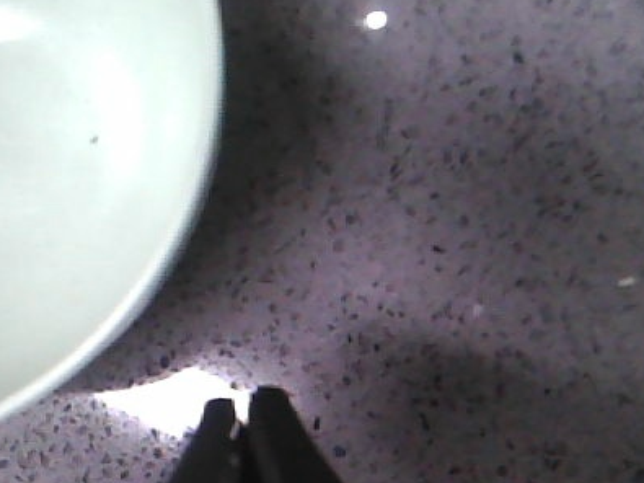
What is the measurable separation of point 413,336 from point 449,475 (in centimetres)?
3.0

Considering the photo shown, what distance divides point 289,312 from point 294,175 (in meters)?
0.03

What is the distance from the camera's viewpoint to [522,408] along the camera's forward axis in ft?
0.58

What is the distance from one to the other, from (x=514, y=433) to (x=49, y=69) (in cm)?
13.5

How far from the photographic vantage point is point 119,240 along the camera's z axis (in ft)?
0.58

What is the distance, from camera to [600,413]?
6.95 inches

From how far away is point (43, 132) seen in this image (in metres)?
0.19

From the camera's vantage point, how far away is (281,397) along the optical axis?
0.11 metres

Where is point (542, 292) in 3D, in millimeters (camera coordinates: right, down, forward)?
(47, 11, 180)

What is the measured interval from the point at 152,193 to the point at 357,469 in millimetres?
76

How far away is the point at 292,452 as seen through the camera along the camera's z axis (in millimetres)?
94

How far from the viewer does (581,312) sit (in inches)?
7.05

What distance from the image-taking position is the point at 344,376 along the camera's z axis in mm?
181

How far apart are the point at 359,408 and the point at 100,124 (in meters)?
0.09

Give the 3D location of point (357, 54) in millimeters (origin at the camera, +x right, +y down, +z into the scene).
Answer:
(8, -44, 189)

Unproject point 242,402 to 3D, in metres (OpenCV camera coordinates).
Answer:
(-0.018, 0.037, 0.183)

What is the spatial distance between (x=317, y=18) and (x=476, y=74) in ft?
0.13

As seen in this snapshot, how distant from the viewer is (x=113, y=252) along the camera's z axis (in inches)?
6.88
